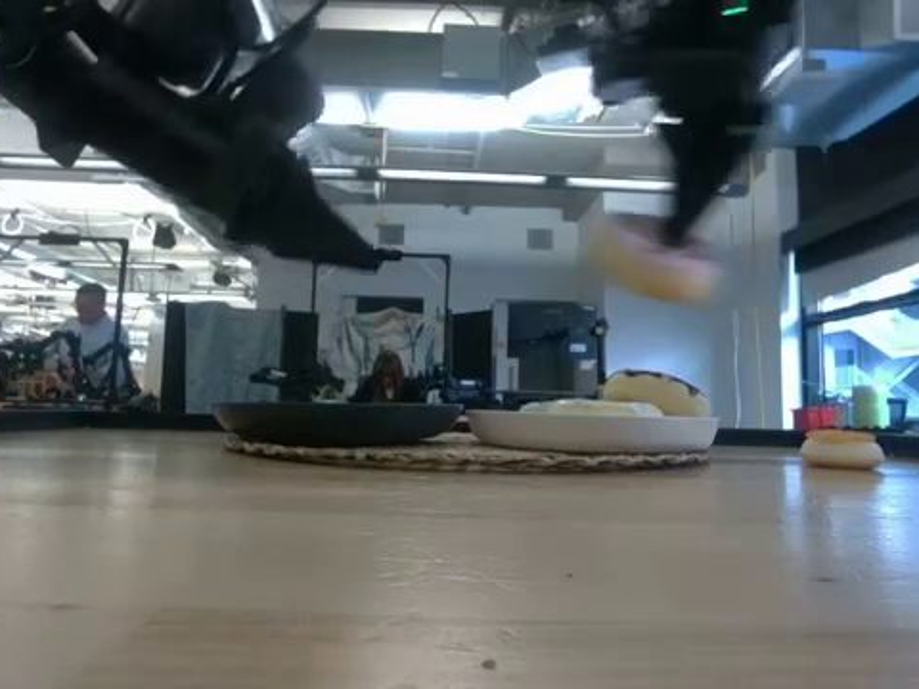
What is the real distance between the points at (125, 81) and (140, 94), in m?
0.01
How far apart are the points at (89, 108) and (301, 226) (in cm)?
14.0
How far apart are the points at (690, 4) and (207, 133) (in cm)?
29.7
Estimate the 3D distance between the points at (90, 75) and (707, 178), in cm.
37.3
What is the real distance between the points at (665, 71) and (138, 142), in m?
0.30
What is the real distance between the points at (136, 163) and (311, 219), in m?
0.11
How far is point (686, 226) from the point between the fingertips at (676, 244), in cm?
1.5
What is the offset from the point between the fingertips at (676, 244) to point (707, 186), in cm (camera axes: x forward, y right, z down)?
-2.6, 0.9, -3.1
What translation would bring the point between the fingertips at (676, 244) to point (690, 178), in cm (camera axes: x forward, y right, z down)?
-2.2, 0.0, -3.7
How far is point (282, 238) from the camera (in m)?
0.37
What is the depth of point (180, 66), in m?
0.40
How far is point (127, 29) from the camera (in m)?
0.38
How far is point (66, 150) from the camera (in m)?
0.39
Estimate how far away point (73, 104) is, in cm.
36.8
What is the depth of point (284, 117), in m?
0.39
